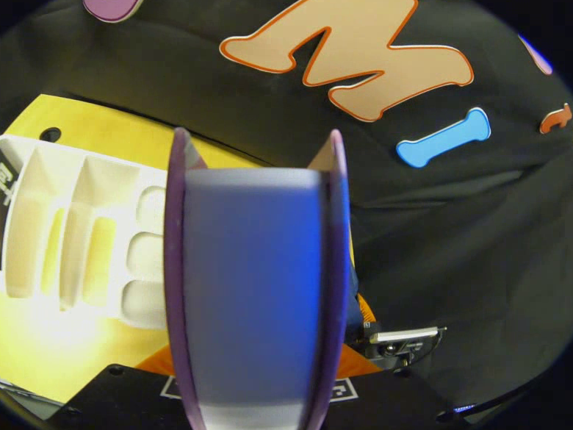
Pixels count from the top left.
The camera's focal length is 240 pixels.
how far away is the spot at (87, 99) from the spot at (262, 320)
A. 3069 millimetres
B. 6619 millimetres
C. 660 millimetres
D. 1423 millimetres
C
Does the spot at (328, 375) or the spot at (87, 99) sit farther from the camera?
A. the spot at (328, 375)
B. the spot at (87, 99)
B
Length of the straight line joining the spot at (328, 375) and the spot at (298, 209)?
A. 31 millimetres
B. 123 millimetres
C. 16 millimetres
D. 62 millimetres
D
